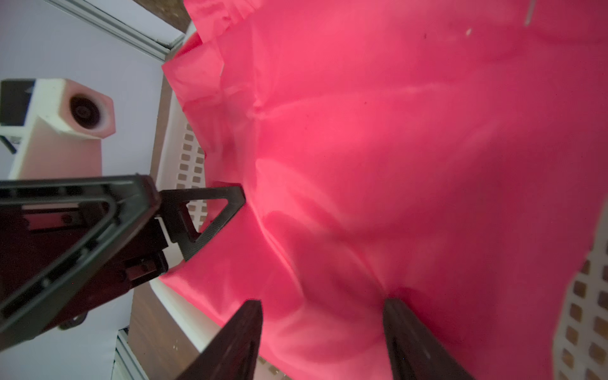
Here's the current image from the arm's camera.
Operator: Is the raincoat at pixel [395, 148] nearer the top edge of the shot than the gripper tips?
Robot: Yes.
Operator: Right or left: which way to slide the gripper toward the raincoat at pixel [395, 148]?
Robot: Right.
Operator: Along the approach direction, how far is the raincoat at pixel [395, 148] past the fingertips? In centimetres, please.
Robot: 2.5 centimetres.
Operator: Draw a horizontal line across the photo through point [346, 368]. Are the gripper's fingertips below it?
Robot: No.
